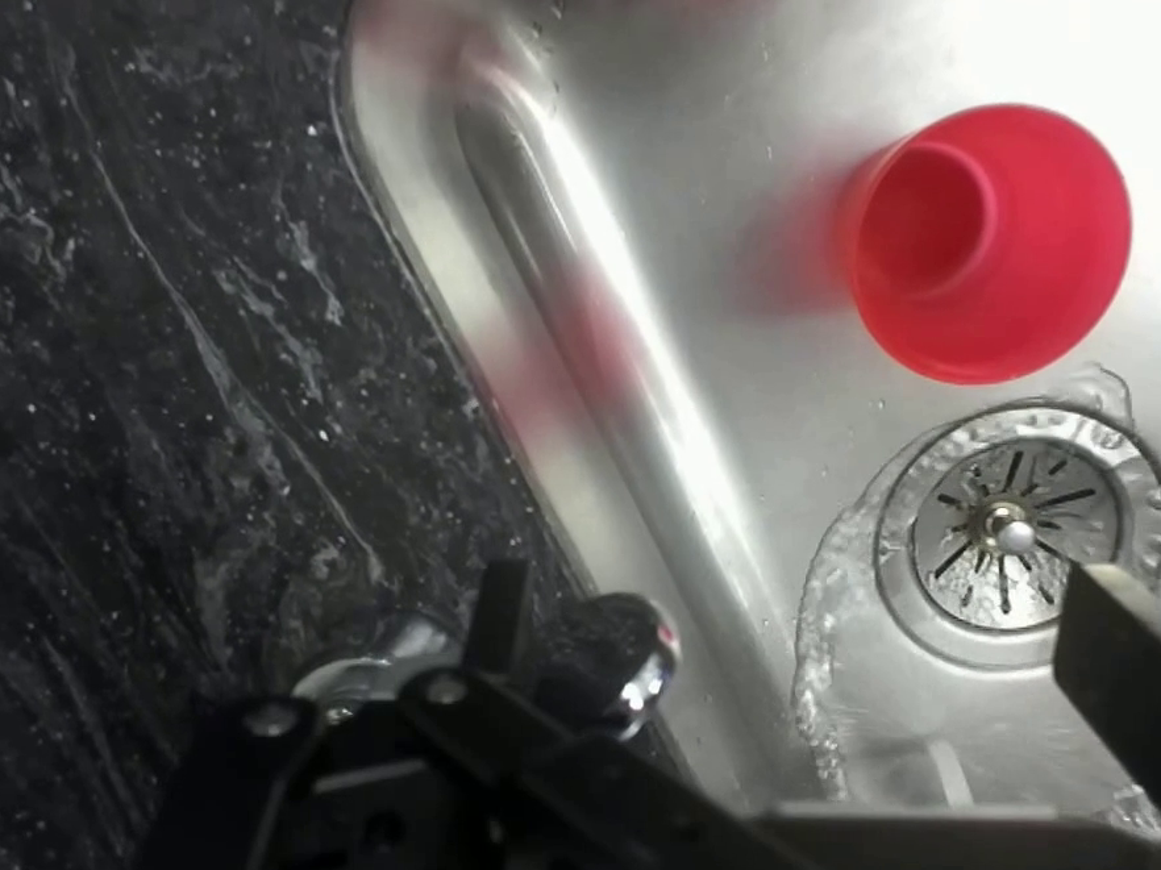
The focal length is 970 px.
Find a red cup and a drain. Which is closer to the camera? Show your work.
Red cup: at (986, 205), depth ≈ 34.2 cm
Drain: at (1027, 495), depth ≈ 40.1 cm
Depths: 34.2 < 40.1
Closer: red cup
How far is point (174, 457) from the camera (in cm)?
24.1
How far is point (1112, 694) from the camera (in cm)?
14.5
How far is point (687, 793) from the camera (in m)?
0.091
